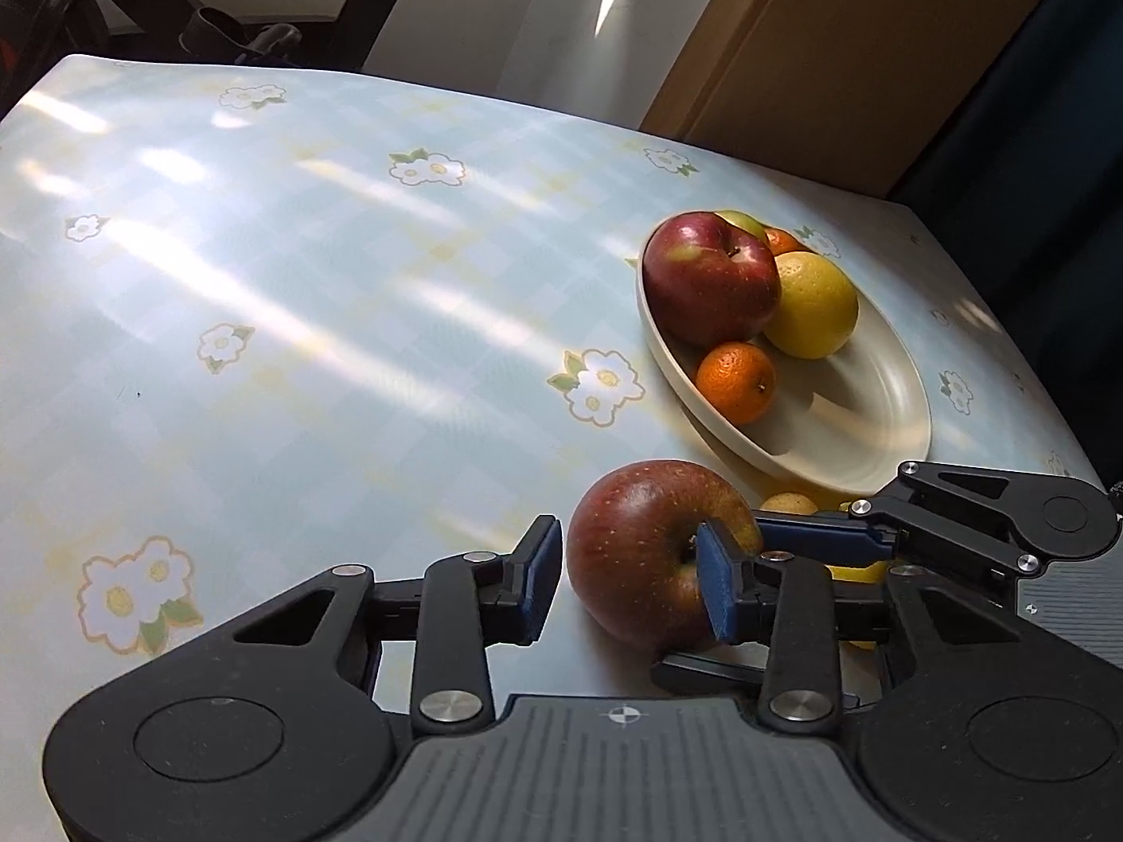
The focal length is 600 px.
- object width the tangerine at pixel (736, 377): 0.037 meters
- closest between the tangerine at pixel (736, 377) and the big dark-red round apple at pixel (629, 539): the big dark-red round apple
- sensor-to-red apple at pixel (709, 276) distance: 0.262 meters
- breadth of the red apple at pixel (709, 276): 0.064 meters
